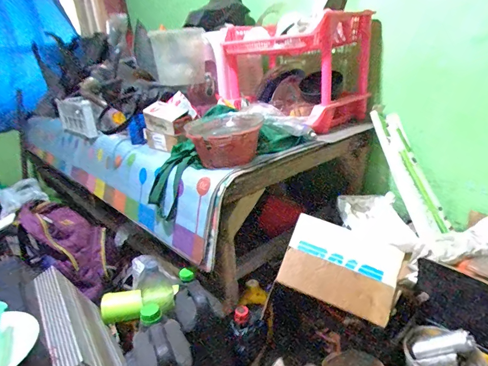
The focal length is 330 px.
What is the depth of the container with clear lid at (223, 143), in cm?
89.5
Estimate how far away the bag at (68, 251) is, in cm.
120.5
